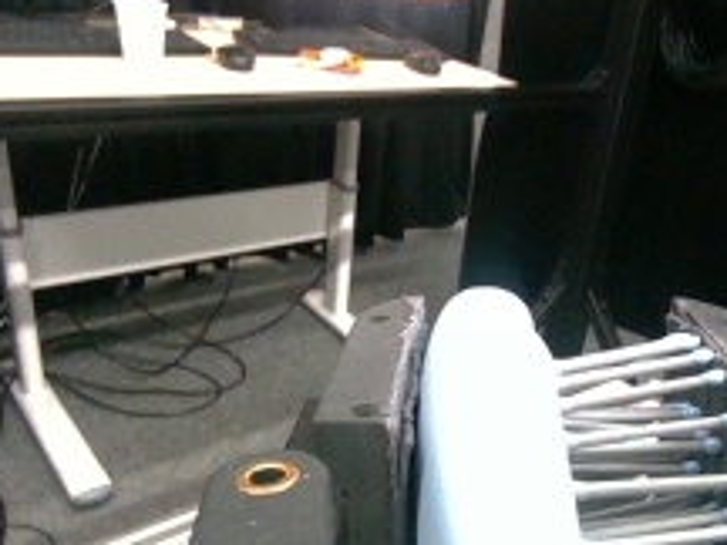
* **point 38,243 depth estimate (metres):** 1.53
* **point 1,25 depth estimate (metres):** 1.24
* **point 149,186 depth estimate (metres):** 1.69
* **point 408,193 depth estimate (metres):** 2.42
